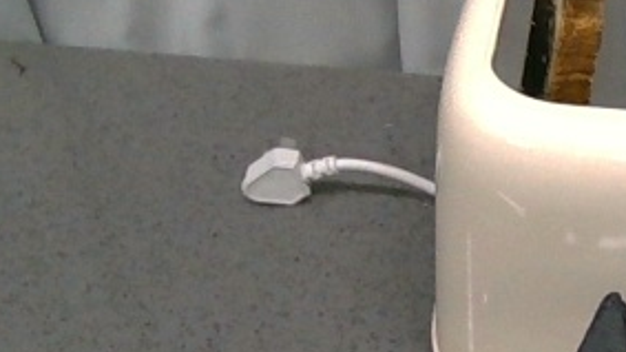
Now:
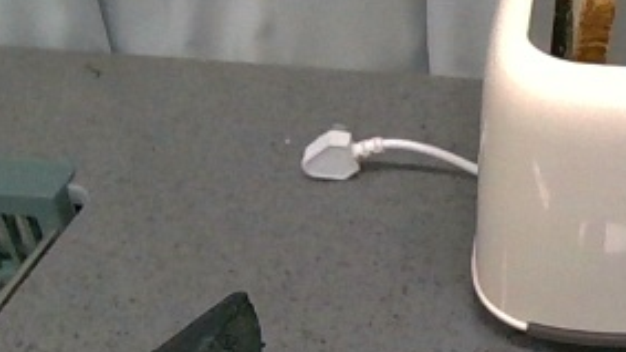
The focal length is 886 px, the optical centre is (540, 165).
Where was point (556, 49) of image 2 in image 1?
[530, 76]
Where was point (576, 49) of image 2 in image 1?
[553, 82]
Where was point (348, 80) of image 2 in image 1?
[308, 79]
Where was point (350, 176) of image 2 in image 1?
[299, 200]
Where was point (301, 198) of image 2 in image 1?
[241, 227]
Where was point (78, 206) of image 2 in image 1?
out of view
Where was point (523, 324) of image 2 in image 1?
out of view
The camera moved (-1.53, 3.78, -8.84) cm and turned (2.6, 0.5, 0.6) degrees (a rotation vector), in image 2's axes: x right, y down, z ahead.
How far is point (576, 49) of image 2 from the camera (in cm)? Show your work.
Match in image 1: (553, 82)
Lens distortion: small
Without the rotation = (553, 82) rotated by (-2.6, -0.5, -0.6) degrees = (545, 122)
Disparity in y = 122 - 49 = 73 px
Pixels from centre = 122 - 165 = -43 px
Depth = (focal length * move down - pixels from centre * move ahead) / disparity = (886 * 3.78 - (-43) * (-8.84)) / 73 = (3349.08 - 380.12) / 73 = 2968.96 / 73 = 40.7 cm
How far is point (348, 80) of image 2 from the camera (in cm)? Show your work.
Match in image 1: (308, 79)
Lens distortion: small
Without the rotation = (308, 79) rotated by (-2.6, -0.5, -0.6) degrees = (300, 122)
Disparity in x = 300 - 348 = -48 px
Pixels from centre = 300 - 540 = -240 px
Depth = (focal length * move right - pixels from centre * move ahead) / disparity = (886 * (-1.53) - (-240) * (-8.84)) / (-48) = (-1355.58 - 2121.6) / (-48) = -3477.18 / (-48) = 72.4 cm
